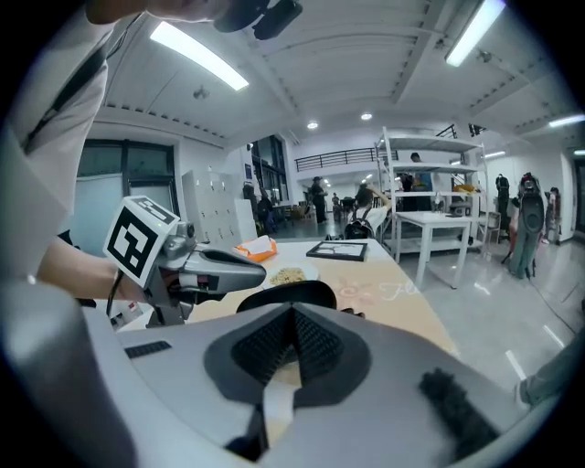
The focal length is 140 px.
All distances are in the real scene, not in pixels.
| distance between point column 295, row 190 and point column 235, row 305 | 172 inches |
| nearer of point column 178, row 307 and point column 304, row 255 | point column 178, row 307 |
| real distance point column 271, row 175 to point column 304, row 255 | 170 inches |
| distance from camera to point column 235, row 305 | 10 inches |
